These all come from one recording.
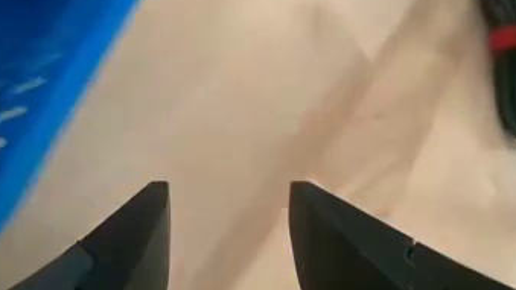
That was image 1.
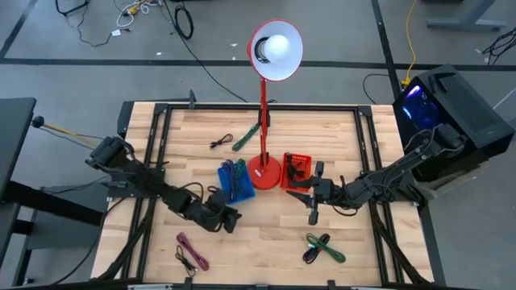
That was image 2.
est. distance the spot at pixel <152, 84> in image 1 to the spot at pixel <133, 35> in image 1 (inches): 0.7
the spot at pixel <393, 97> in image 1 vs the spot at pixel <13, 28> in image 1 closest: spot at pixel <13, 28> in image 1
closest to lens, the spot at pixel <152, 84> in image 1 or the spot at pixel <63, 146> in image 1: spot at pixel <63, 146> in image 1
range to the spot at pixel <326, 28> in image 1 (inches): 8.9
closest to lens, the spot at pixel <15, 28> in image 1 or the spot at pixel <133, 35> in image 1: spot at pixel <15, 28> in image 1
